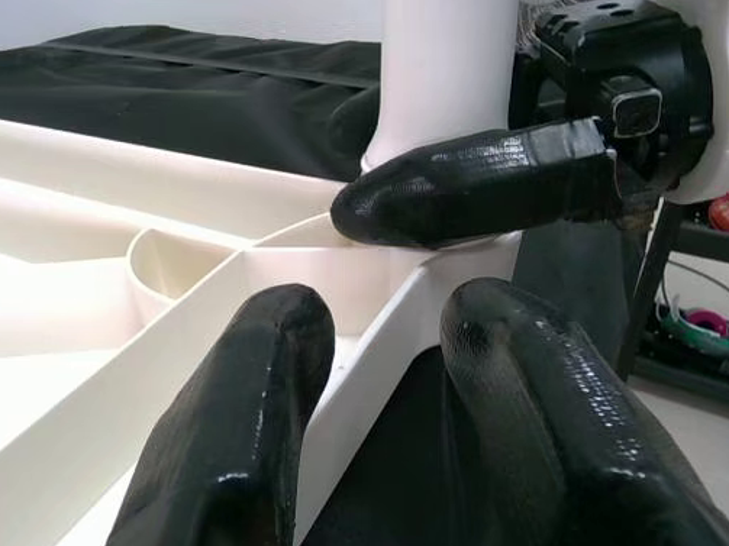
Q1. Give the depth of the spot at (509,167) relative to the camera. Use cm. Number only.
A1. 13.5

Q2. How far back from the lens is the spot at (283,328)? Use cm. Number only.
A2. 7.9

Q3. Work out whether the spot at (726,372) or the spot at (100,232) is the more distant one.
A3. spot at (726,372)

